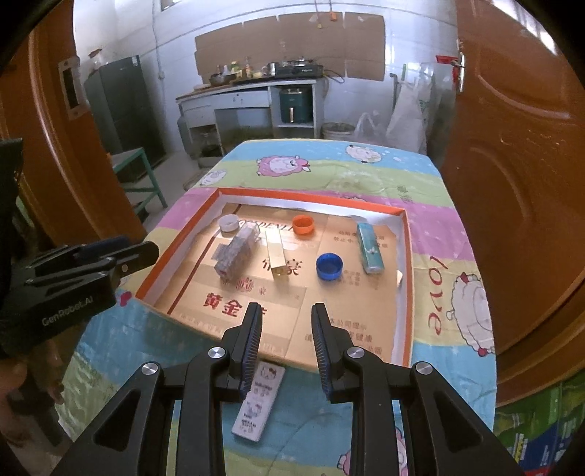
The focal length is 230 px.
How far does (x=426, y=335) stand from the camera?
0.20 m

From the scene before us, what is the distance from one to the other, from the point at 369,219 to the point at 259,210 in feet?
0.55

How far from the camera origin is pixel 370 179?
40.1 cm

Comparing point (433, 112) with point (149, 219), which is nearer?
point (433, 112)

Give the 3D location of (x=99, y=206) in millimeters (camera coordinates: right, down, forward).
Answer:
(-281, -66, 243)

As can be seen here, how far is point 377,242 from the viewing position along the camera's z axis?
0.28 meters

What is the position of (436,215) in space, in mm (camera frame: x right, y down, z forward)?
(252, -61, 323)

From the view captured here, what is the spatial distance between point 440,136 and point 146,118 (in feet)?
9.47

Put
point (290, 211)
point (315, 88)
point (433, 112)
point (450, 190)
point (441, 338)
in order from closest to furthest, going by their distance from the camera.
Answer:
1. point (441, 338)
2. point (290, 211)
3. point (450, 190)
4. point (433, 112)
5. point (315, 88)

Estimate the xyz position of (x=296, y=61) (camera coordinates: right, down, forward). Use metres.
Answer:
(0.057, -1.322, 1.168)

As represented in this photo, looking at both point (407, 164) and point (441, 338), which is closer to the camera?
point (441, 338)

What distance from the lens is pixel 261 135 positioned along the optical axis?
175.0cm

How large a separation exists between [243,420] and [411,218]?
34.9cm

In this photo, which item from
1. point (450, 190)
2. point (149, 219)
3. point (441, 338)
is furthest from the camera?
point (149, 219)

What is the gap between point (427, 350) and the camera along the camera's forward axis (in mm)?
183

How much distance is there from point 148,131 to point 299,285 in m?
2.82

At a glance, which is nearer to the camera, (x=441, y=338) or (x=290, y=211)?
(x=441, y=338)

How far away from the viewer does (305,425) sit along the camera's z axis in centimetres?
15.3

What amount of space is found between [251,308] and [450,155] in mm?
1033

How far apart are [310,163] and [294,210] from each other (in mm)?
178

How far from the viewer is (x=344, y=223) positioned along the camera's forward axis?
1.034 feet

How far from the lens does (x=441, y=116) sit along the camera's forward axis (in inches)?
40.49

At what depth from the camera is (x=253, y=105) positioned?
4.640 ft
